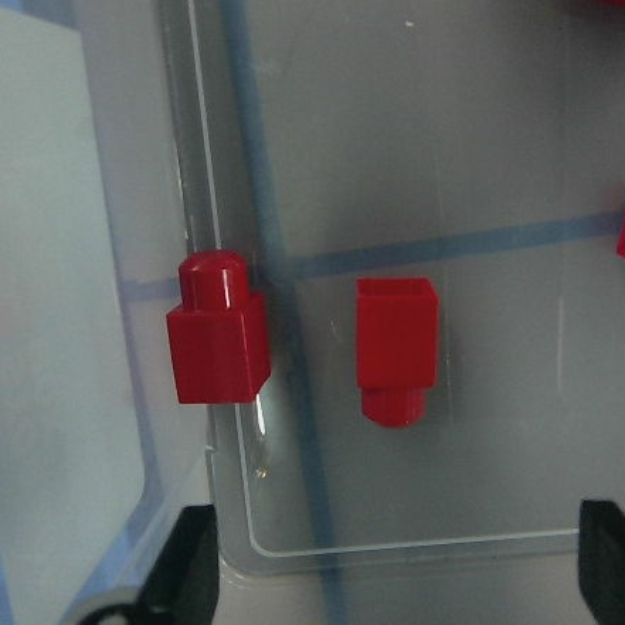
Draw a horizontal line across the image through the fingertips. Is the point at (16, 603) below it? Yes.
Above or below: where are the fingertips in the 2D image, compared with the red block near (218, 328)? The fingertips appear below the red block near (218, 328) in the 2D image.
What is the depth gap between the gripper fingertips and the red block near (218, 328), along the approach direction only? About 92 mm.
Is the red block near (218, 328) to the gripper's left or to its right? Confirmed: left.
